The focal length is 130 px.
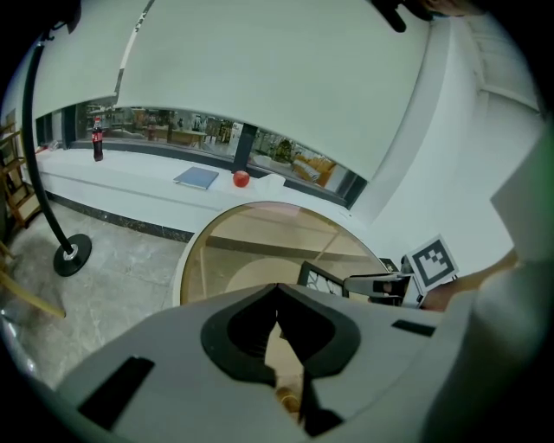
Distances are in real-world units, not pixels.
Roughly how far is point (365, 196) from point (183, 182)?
1151 millimetres

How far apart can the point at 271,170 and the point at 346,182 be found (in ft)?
2.263

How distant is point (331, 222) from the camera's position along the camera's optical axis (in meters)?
0.525

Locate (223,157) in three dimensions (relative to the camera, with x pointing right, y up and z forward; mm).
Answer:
(-330, 396, 726)

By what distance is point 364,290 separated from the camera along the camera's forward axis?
0.607 feet

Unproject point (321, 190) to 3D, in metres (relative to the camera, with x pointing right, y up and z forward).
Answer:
(0.340, 0.237, 0.970)

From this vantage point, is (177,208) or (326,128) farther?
(326,128)

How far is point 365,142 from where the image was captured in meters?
0.653

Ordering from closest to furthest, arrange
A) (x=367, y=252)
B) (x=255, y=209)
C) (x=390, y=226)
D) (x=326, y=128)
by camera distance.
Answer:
1. (x=255, y=209)
2. (x=367, y=252)
3. (x=326, y=128)
4. (x=390, y=226)

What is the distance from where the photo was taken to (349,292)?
0.718 ft

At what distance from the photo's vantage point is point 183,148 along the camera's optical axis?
641 mm

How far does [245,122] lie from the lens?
0.524 metres

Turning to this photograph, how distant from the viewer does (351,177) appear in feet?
3.388

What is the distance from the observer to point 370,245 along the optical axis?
3.295 feet

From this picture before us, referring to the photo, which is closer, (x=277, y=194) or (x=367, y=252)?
(x=367, y=252)

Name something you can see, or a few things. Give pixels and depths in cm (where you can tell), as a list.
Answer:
- bench (138, 186)
- blue book (196, 177): 51.7 cm
- bottle (99, 139)

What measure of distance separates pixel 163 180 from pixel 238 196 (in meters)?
0.335

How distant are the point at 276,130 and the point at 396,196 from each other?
87.7 centimetres
